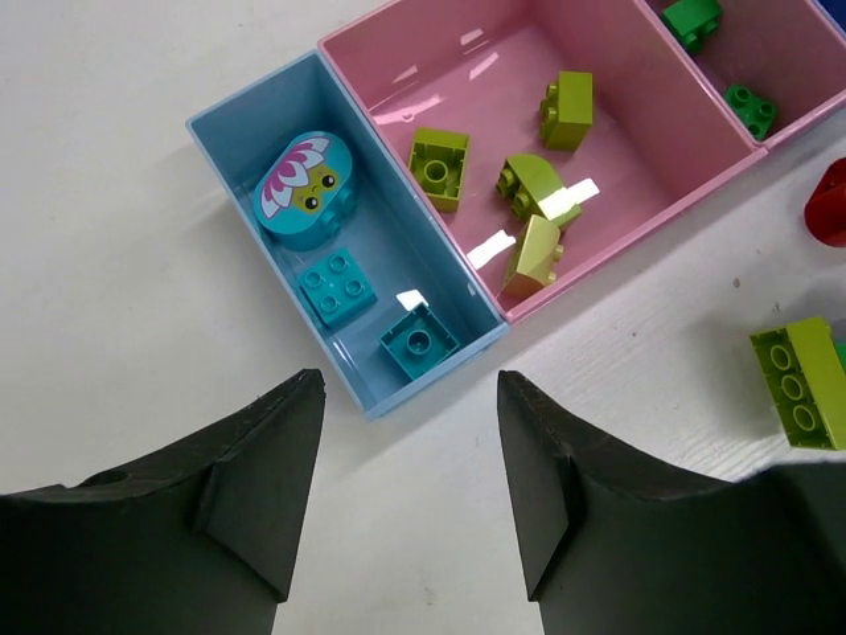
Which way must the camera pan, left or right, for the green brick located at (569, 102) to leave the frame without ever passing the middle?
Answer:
left
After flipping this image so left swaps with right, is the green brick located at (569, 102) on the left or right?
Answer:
left
